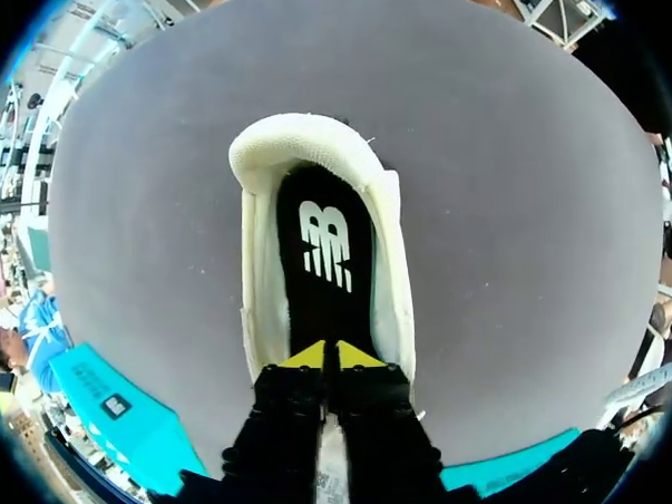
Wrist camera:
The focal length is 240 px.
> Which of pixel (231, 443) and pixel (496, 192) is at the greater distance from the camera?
pixel (231, 443)
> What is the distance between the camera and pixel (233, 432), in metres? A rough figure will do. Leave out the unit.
0.24
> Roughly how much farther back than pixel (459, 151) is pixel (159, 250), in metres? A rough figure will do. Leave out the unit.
0.05
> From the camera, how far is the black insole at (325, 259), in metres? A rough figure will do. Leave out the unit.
0.15
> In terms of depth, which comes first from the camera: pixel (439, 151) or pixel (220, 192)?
pixel (439, 151)
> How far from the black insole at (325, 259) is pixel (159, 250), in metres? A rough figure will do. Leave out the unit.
0.20
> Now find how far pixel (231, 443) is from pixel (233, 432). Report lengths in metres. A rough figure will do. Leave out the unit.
0.04
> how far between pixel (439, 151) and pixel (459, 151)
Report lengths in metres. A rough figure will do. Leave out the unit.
0.02
